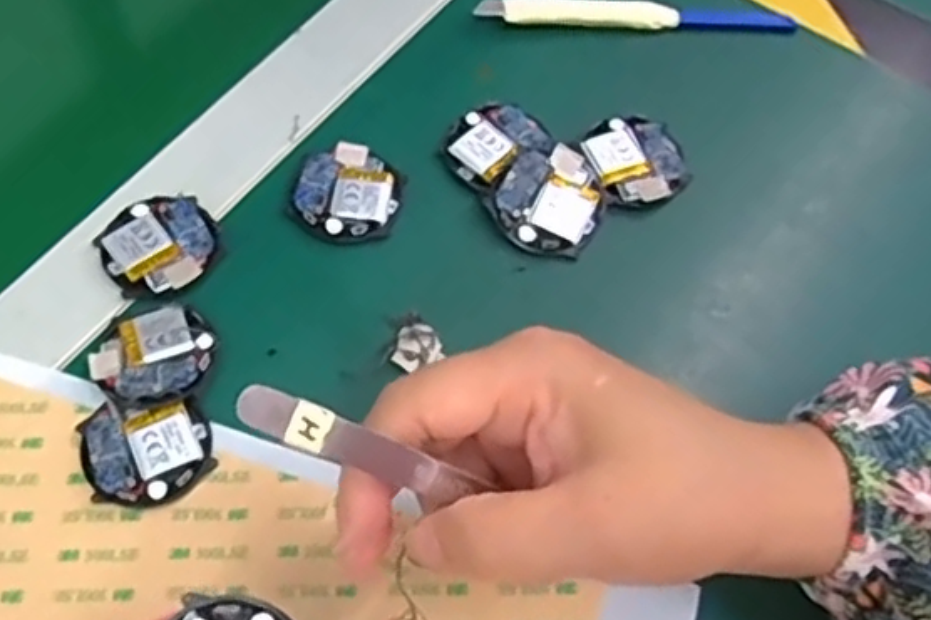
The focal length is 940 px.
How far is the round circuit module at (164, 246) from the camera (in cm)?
35.4
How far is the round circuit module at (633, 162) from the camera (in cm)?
37.5
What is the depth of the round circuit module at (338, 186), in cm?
36.8
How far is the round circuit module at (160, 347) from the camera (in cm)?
33.1
